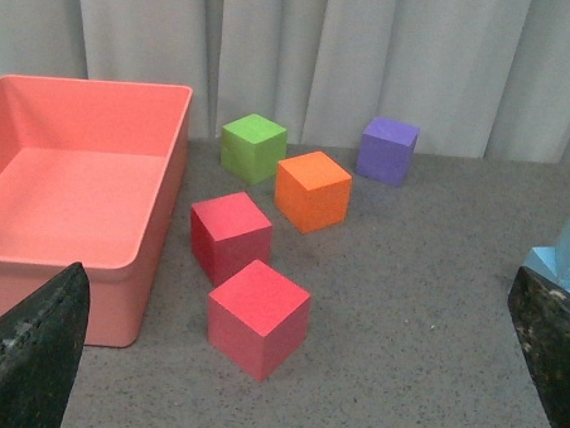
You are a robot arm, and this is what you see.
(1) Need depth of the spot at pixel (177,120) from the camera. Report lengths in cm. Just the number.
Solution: 63.4
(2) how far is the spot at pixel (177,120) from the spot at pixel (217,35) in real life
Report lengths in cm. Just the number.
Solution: 12.6
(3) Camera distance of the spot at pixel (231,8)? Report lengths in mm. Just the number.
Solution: 597
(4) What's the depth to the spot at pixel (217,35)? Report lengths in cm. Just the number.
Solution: 65.1
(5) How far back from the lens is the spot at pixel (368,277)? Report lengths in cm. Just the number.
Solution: 52.0
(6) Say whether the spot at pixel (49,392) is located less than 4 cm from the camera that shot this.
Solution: No
